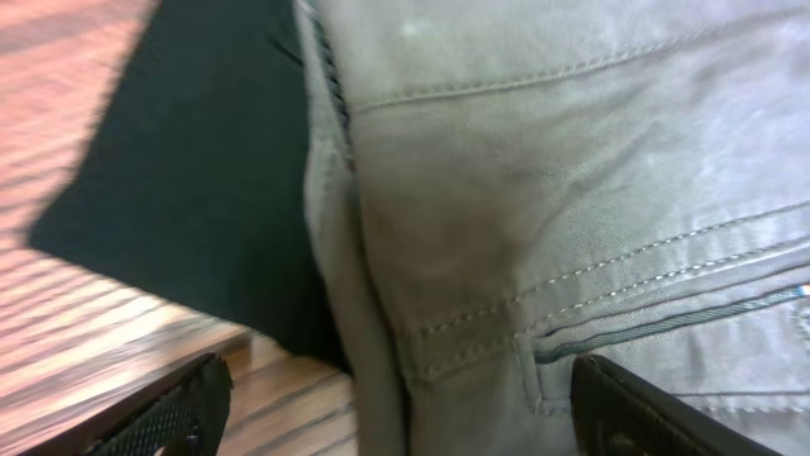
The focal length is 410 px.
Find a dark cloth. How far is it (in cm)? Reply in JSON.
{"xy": [175, 217], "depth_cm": 10.5}
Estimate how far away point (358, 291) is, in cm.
11.8
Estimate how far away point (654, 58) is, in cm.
13.5
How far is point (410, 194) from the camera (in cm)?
11.9
